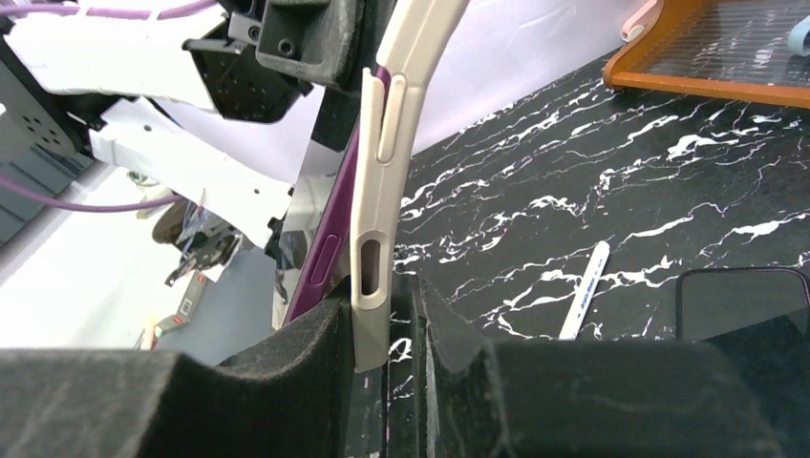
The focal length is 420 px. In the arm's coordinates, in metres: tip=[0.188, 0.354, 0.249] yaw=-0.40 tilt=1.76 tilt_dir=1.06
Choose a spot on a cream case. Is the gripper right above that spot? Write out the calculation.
Cream case: at (377, 191)
Going straight down, the gripper lands: below the picture
Error right in the picture ≈ 0.028 m
Error up in the picture ≈ -0.027 m (measured in the arm's xy plane; from this camera angle, the point appears above the landing spot)
Picture right, in the arm's axes = (cos(yaw), sin(yaw)) = (cos(-0.40), sin(-0.40)) = (0.921, -0.389)
Picture up, in the arm's axes = (-sin(yaw), cos(yaw)) = (0.389, 0.921)
Move = error right × picture right + error up × picture up = 0.028 × (0.921, -0.389) + (-0.027) × (0.389, 0.921) = (0.015, -0.036) m
New position = tip + move = (0.188, 0.354) + (0.015, -0.036) = (0.203, 0.318) m
Length of the move = √(0.015² + (-0.036)²) = 0.039 m
Lined up (within 0.02 m)? 0.039 ≥ 0.02, so no
